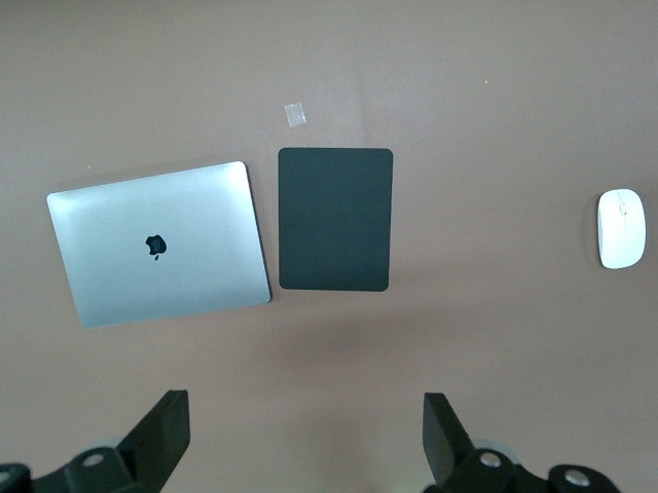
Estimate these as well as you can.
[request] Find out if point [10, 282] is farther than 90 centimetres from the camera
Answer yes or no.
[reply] No.
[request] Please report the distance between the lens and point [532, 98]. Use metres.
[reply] 0.54 metres from the camera.
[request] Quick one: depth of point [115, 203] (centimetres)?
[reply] The camera is 59 centimetres from point [115, 203].
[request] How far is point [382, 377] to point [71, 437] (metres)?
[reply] Estimated: 0.53 metres.
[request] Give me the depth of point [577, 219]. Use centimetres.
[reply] I'd estimate 57 centimetres.
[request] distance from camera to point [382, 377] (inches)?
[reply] Its depth is about 24 inches.
